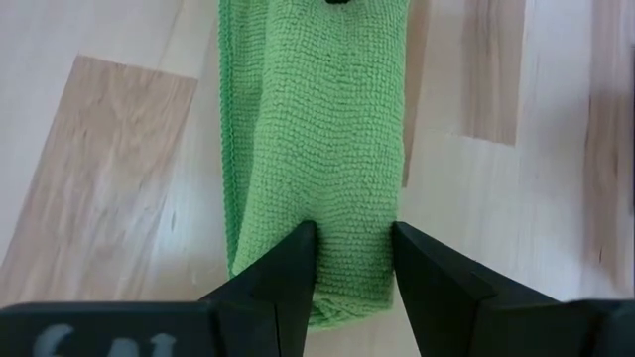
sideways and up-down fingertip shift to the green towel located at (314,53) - 1.2 cm to the left, 5.9 cm up
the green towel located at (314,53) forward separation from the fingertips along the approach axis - 1.6 cm
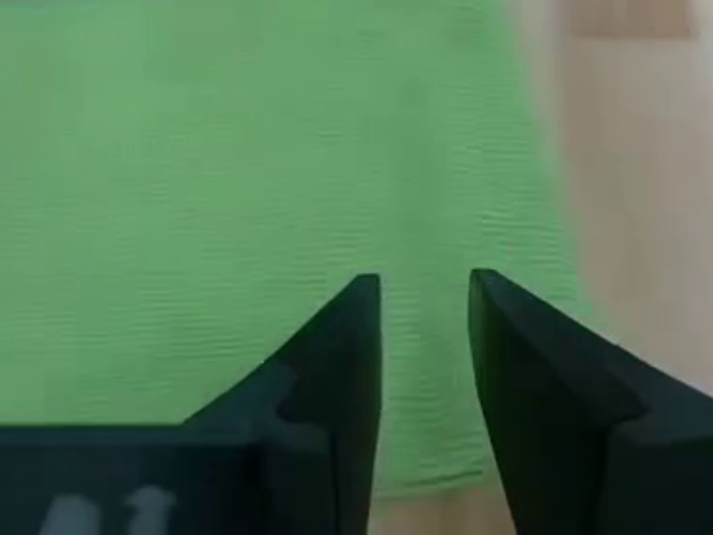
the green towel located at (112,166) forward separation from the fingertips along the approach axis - 7.7 cm
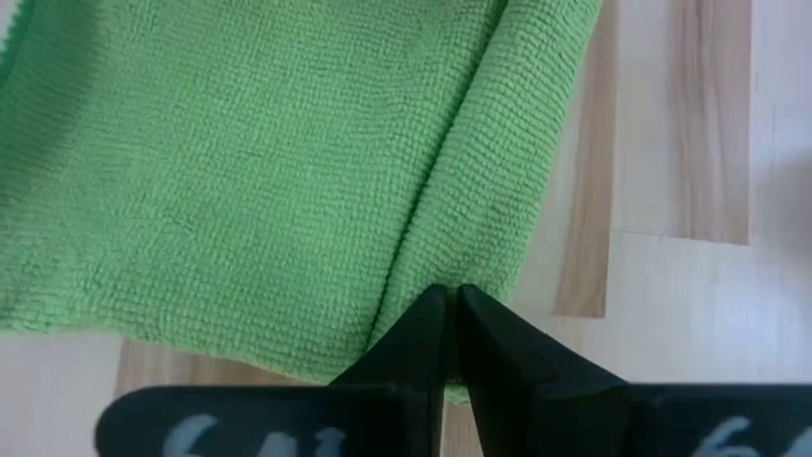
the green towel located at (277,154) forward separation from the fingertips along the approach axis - 1.9 cm
